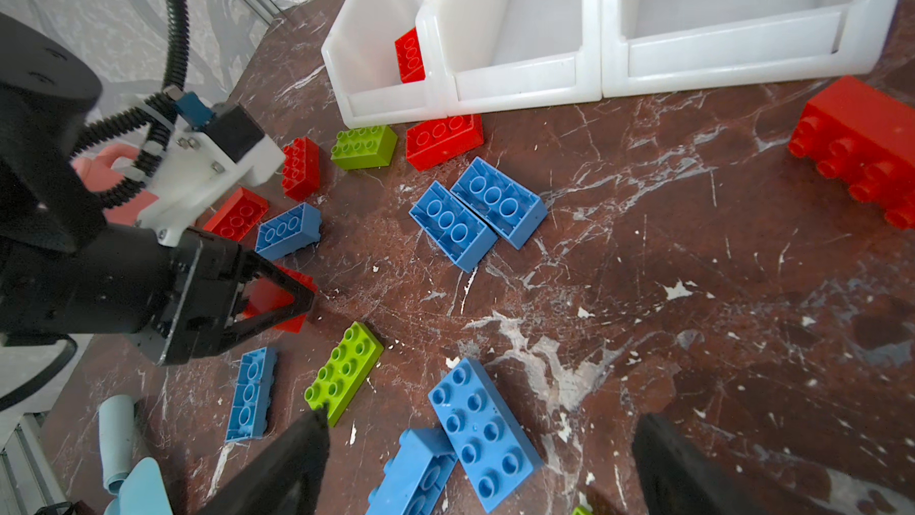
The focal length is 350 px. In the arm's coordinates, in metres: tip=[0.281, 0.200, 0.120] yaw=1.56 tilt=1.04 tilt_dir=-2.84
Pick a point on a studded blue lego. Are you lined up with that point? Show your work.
Studded blue lego: at (484, 441)
Going straight down, the gripper lands at: (568, 428)
Error right in the picture ≈ -0.040 m
Error up in the picture ≈ -0.005 m
Picture right, in the arm's axes = (cos(yaw), sin(yaw)) = (cos(1.56), sin(1.56)) = (0.011, 1.000)
Picture up, in the arm's axes = (-sin(yaw), cos(yaw)) = (-1.000, 0.011)
Move = error right × picture right + error up × picture up = -0.040 × (0.011, 1.000) + (-0.005) × (-1.000, 0.011) = (0.005, -0.040) m
Goal = tip + move = (0.281, 0.200) + (0.005, -0.040) = (0.286, 0.160) m
Distance to move = √(0.005² + (-0.040)²) = 0.040 m
Lined up (within 0.02 m)? 0.040 ≥ 0.02, so no
